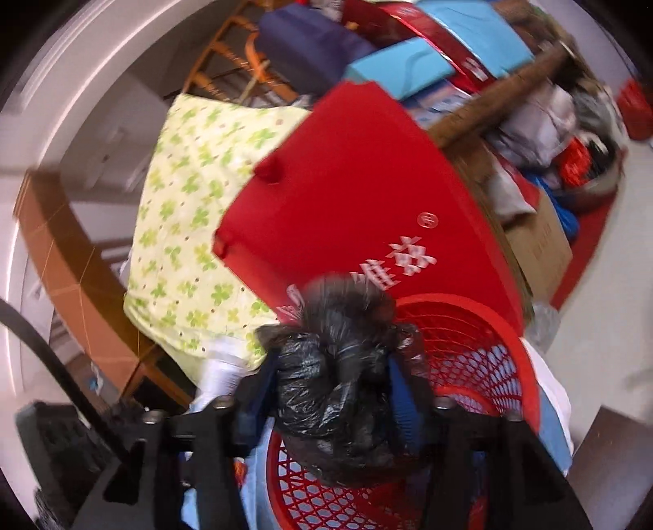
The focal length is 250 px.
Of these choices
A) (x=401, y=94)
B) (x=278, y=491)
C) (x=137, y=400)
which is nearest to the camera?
(x=278, y=491)

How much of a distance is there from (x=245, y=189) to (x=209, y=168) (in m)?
0.89

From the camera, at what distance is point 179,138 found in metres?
0.95

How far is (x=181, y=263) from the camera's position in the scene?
1130mm

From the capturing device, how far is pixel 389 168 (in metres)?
0.17

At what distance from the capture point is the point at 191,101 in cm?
91.2

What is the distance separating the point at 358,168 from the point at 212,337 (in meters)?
1.17

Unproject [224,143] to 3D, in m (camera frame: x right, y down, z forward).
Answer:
(-0.405, -0.554, 0.784)

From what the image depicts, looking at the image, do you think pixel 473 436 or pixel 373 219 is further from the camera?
pixel 373 219

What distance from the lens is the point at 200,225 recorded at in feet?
3.61

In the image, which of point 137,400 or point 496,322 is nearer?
point 496,322

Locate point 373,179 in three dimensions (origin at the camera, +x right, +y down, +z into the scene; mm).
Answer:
(34, -84, 181)

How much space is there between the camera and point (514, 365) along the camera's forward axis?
0.12 meters

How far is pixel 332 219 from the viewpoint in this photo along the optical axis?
0.21 metres

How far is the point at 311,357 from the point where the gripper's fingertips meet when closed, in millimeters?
21

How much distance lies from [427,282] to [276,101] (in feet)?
9.82

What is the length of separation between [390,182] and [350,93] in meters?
0.08

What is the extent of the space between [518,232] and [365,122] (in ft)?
2.01

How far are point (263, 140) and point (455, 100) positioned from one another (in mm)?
519

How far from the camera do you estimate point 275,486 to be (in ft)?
0.57

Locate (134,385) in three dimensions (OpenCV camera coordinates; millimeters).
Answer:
(-1129, 565, 1031)

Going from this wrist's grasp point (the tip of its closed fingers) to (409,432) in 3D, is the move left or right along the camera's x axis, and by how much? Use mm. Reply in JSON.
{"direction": "right", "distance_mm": 27}

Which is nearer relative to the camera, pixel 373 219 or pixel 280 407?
pixel 280 407

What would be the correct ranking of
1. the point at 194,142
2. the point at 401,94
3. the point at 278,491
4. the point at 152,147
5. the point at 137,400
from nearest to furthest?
1. the point at 278,491
2. the point at 401,94
3. the point at 194,142
4. the point at 137,400
5. the point at 152,147

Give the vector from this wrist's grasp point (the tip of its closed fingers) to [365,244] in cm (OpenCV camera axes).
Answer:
(3.0, -7.4, 8.6)

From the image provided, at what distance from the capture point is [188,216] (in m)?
1.09

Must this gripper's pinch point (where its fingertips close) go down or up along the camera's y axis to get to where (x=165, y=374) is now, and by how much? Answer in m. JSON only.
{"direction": "down", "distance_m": 0.445}
